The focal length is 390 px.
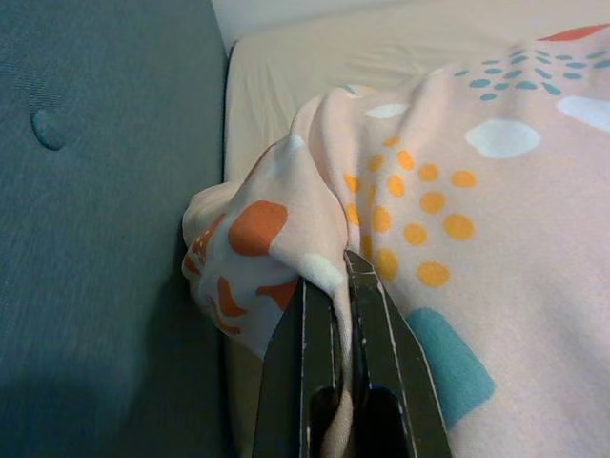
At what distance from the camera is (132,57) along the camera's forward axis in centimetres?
31.8

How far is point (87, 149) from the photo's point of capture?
0.228 m

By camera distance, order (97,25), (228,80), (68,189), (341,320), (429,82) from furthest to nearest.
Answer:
(228,80), (97,25), (68,189), (429,82), (341,320)

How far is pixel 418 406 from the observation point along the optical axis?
2.47 inches

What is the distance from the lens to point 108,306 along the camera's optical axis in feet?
0.725

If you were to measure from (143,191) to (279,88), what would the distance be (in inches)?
21.04

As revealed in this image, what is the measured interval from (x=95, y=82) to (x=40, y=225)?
120 mm

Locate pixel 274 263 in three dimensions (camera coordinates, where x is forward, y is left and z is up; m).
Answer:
(0.096, 0.008, -0.009)

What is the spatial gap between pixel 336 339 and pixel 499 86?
12.1 centimetres

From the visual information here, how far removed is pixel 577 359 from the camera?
79 millimetres

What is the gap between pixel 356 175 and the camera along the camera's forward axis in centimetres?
12.4

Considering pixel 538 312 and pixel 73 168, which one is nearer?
pixel 538 312

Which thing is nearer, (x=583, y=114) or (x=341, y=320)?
(x=341, y=320)

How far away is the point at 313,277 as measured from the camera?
8.2 cm

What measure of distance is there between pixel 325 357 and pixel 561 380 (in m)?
0.049

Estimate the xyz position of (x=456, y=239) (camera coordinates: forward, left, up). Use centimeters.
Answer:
(10.3, -3.9, -0.3)

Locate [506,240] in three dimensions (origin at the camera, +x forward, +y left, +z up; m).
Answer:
(0.098, -0.050, -0.003)

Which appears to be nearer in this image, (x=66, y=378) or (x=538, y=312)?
(x=538, y=312)

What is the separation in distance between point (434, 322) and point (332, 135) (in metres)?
0.072

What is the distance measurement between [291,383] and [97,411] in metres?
0.181

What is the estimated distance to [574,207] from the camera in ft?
0.331

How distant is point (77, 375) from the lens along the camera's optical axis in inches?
7.37

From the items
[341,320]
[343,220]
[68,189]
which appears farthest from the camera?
[68,189]
